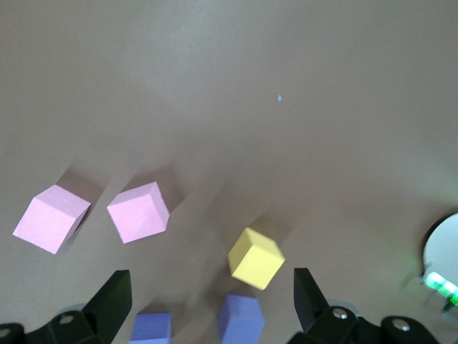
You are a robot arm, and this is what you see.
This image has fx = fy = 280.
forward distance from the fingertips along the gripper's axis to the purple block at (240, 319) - 10.3 inches.
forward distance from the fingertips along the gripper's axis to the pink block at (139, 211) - 8.7 inches.
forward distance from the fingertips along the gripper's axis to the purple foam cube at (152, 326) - 10.9 inches.
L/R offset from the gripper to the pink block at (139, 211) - 4.5 inches left.
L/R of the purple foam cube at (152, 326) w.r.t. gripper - Left.
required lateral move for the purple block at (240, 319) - Right.
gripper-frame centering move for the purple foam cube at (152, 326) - 4.7 inches left; 9.2 inches down.
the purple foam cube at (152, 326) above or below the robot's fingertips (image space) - Below.
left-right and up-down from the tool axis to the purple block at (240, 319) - 1.2 inches right; 8.3 inches down.
